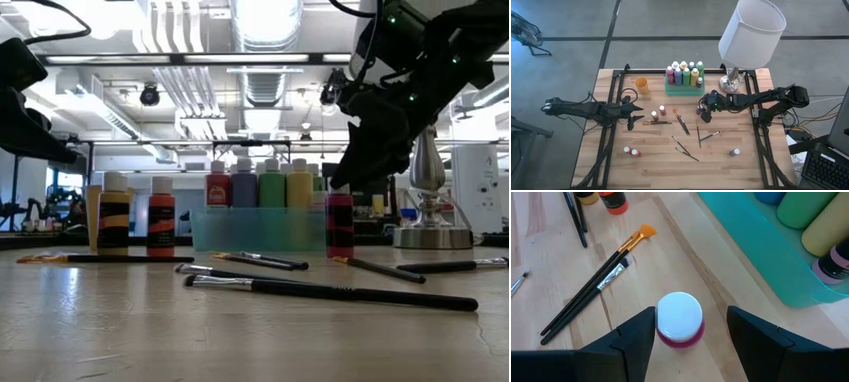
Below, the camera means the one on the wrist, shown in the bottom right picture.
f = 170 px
<question>What is the fingertip distance to the magenta bottle at (680, 321)? I need it in meters. Roughly is fine.</question>
<answer>0.02</answer>
